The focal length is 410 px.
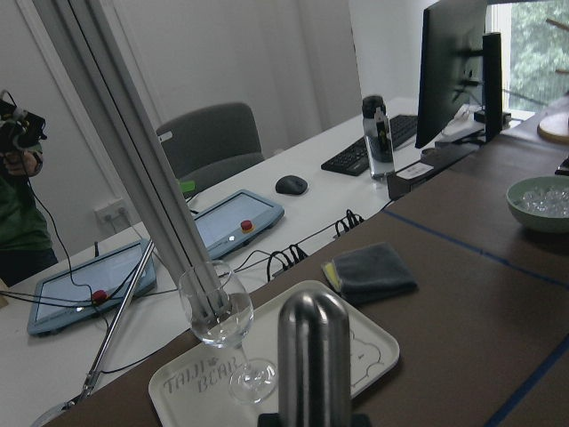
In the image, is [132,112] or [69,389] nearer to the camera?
[132,112]

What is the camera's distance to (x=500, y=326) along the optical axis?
0.552 metres

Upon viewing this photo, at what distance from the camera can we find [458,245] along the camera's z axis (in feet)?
2.319

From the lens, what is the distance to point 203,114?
70.80 inches

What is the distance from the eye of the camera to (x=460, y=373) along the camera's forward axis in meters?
0.509

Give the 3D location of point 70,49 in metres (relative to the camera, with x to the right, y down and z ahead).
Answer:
(-0.234, -0.182, 0.451)

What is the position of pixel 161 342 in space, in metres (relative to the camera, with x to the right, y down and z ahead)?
(-0.245, 0.252, 0.821)

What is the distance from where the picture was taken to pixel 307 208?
44.56 inches

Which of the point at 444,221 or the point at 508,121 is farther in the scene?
the point at 508,121

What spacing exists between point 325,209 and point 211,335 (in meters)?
0.680

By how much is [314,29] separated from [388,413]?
2.237 m

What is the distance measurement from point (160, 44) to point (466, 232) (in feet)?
7.046

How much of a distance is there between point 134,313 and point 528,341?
757 mm

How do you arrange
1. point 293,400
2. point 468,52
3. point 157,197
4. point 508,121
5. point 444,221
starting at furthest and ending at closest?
point 508,121, point 468,52, point 444,221, point 157,197, point 293,400

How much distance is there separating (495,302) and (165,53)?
228.8cm

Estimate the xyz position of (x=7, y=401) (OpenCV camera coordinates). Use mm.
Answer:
(-528, 354, 781)

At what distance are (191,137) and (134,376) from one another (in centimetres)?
134.2

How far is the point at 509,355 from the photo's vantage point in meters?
0.513

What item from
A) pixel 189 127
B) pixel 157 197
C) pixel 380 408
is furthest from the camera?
pixel 189 127

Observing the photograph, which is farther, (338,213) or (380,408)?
(338,213)

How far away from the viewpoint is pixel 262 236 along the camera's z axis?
106.1cm

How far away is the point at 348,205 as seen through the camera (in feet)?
3.596

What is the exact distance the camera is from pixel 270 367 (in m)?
0.576
